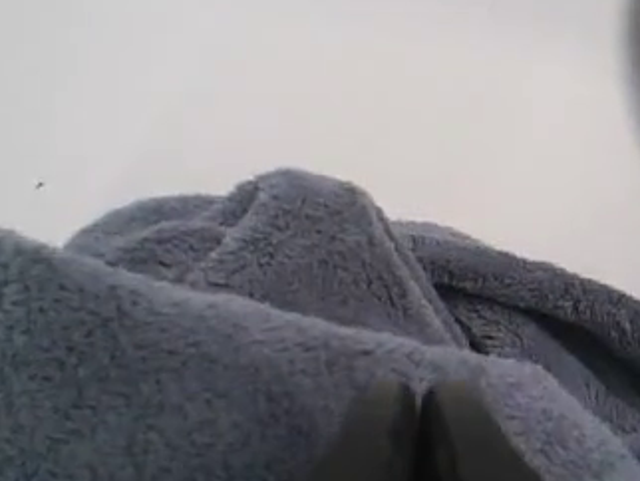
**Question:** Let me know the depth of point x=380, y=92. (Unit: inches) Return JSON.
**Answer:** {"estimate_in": 13.2}

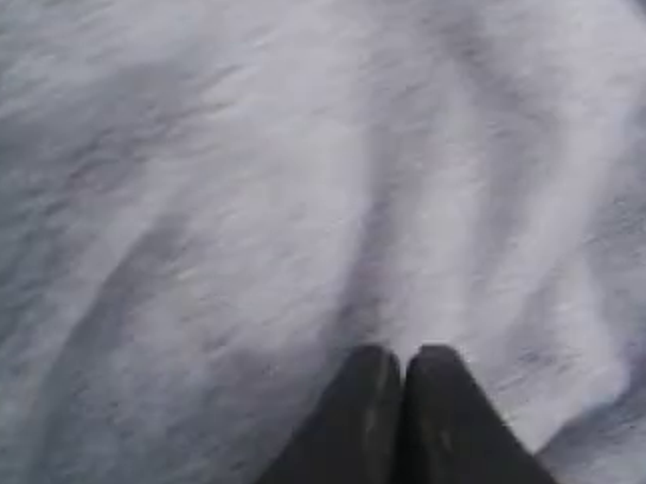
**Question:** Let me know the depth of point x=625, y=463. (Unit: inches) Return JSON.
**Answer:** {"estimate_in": 6.5}

